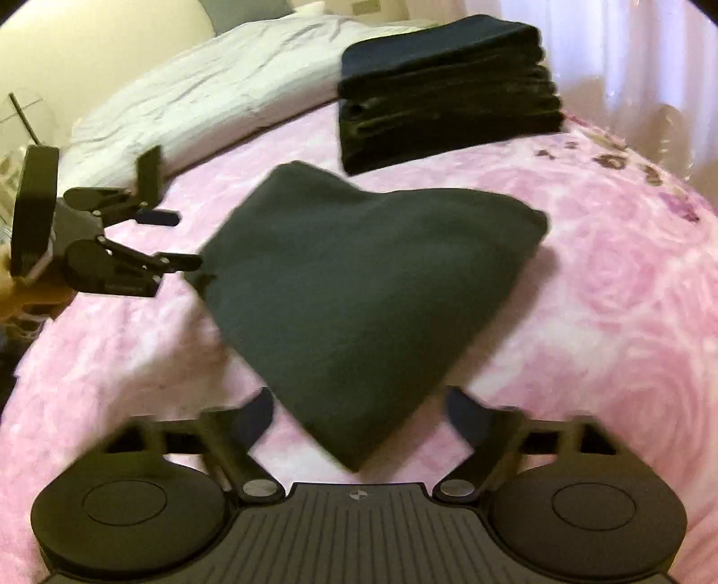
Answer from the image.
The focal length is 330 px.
Which is further into the scene, the point at <106, 174> or the point at <114, 395>? Answer: the point at <106, 174>
Between the point at <571, 268> and the point at <387, 95>, which is further from where the shot was taken? Answer: the point at <387, 95>
What is the distance between the point at <623, 295> and the point at <435, 162>, measured point to point? Answer: approximately 25.0cm
For the point at <306, 123> and the point at <623, 295>, which is farther from the camera? Answer: the point at <306, 123>
How far does the point at <106, 174> sit from the point at <387, 95>? Answer: approximately 64.8cm
If I'm looking through this camera, how far away is the point at <435, 162>? Answer: approximately 34.6cm
Please estimate how far the point at <114, 395> lies from the point at <306, 123>. Answer: approximately 55.1cm
